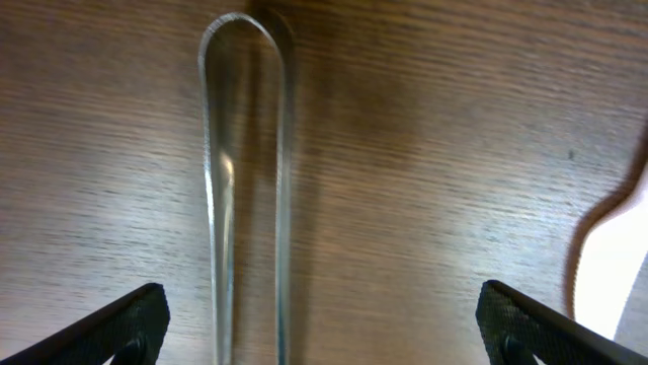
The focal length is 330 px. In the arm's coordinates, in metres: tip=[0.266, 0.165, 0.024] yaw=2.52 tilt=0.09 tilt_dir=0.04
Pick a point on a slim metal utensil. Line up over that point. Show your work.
Slim metal utensil: pixel (215, 56)
Going straight down, the gripper lands at: (329, 225)
Offset right in the image ~ -0.035 m
Offset up in the image ~ 0.061 m
Image right, in the arm's axes = (cos(yaw), sin(yaw)) = (cos(2.52), sin(2.52)) = (-0.813, 0.582)
Image up, in the arm's axes = (-sin(yaw), cos(yaw)) = (-0.582, -0.813)
Move = offset right * image right + offset up * image up = -0.035 * (-0.813, 0.582) + 0.061 * (-0.582, -0.813) = (-0.007, -0.070) m
Goal = tip + move = (0.266, 0.165) + (-0.007, -0.070) = (0.259, 0.095) m
Length of the move = sqrt((-0.007)**2 + (-0.070)**2) = 0.070 m
Lined up already (within 0.02 m)? 0.070 >= 0.02, so no
